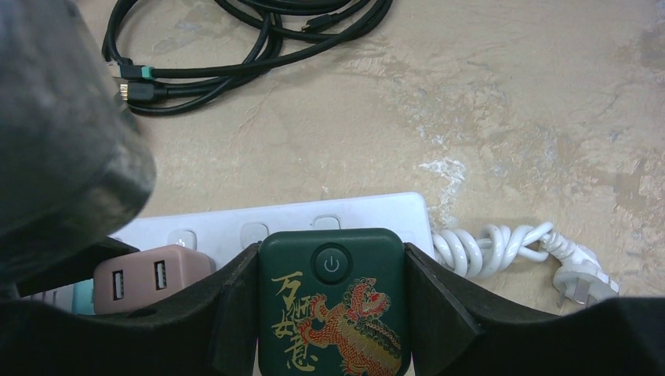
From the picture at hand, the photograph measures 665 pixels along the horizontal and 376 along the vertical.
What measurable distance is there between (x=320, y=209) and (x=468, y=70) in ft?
0.55

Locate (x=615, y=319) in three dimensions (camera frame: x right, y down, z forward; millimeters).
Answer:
(32, 15, 39)

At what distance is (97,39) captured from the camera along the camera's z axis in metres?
0.26

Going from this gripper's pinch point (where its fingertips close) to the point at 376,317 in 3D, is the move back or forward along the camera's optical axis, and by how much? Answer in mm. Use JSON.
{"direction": "back", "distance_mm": 25}

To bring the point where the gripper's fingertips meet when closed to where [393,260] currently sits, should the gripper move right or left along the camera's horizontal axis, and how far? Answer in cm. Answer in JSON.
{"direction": "right", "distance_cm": 2.2}

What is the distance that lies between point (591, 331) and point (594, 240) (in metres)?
0.24

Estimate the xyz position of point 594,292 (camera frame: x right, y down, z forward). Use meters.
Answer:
(0.151, 0.059, 0.199)

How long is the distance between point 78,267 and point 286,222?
0.319 ft

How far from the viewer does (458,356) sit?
80 millimetres

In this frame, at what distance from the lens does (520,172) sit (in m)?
0.24

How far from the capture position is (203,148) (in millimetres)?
241

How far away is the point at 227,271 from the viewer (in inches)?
4.30

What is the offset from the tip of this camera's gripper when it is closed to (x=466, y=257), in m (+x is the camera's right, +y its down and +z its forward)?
(0.081, 0.013, 0.061)

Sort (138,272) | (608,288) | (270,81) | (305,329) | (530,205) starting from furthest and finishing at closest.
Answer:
1. (270,81)
2. (530,205)
3. (608,288)
4. (138,272)
5. (305,329)

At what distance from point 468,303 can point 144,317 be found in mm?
72

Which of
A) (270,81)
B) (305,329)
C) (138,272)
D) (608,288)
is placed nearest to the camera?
(305,329)

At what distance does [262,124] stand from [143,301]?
0.475 ft

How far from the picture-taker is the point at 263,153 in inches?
9.50

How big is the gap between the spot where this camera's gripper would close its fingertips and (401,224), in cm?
6.6

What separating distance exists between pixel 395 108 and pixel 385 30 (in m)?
0.07

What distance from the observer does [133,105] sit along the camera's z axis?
242 millimetres

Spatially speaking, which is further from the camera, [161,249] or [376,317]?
[161,249]

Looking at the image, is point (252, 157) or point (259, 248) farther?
point (252, 157)

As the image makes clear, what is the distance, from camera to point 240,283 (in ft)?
0.35

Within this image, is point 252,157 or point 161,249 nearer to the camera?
point 161,249

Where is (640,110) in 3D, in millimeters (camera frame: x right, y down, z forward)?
(233, -64, 261)

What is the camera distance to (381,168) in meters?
0.24
